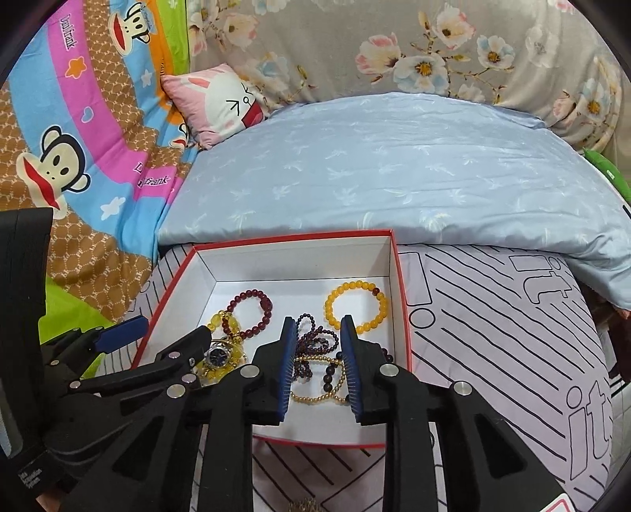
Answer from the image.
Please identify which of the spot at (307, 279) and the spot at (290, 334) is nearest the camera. the spot at (290, 334)
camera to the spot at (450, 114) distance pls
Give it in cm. approx. 60.2 cm
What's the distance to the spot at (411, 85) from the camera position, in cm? approx. 72.1 cm
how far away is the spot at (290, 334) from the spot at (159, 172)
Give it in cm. approx. 59.6 cm
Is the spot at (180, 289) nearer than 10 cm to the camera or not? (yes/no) no
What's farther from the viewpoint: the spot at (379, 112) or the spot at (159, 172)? the spot at (379, 112)
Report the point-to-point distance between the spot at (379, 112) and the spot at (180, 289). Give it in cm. approx. 75.8 cm
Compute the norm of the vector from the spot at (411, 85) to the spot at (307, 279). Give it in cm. approx. 93.5 cm
